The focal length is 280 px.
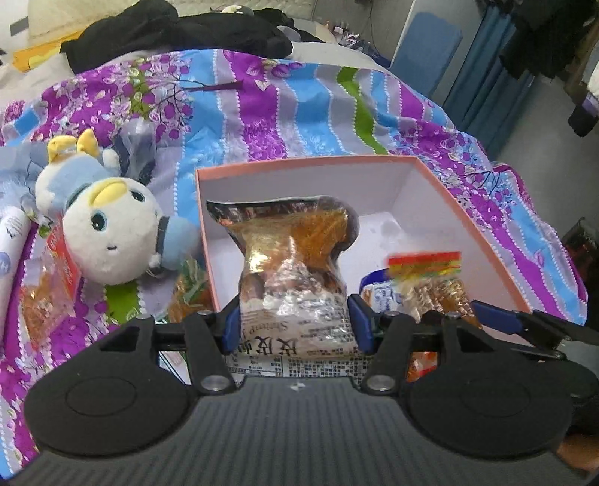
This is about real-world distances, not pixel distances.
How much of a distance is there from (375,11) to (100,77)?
1.85m

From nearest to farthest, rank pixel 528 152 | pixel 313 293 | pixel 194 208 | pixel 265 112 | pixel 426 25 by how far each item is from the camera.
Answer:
pixel 313 293
pixel 194 208
pixel 265 112
pixel 426 25
pixel 528 152

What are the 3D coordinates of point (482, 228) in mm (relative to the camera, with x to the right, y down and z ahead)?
(372, -13, 482)

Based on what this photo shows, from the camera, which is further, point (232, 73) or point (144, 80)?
point (232, 73)

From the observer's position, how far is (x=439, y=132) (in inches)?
24.31

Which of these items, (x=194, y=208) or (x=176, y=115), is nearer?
(x=194, y=208)

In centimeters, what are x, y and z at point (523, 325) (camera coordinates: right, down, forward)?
(18.7, 7.6, 16.8)

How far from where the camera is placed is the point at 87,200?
0.23 metres

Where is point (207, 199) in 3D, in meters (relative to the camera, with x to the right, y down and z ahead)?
(-0.101, -0.040, 0.298)

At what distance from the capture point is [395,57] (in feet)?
4.71

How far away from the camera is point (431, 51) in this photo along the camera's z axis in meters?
1.20

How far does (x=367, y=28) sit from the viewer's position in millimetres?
1539

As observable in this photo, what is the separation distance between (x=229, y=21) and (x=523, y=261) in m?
1.00

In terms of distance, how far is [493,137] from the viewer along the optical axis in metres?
1.68

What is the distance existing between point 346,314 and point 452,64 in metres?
2.32

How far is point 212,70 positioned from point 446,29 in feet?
4.61

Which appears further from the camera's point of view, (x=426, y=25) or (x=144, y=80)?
(x=426, y=25)

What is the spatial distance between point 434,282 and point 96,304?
1.186 feet

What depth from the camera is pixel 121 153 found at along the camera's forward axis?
34.6cm

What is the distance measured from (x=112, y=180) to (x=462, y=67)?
2.42 metres

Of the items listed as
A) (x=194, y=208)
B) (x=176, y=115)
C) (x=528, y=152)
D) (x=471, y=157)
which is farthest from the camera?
(x=528, y=152)

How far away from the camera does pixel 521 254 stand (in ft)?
1.52

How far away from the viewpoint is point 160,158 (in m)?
0.42
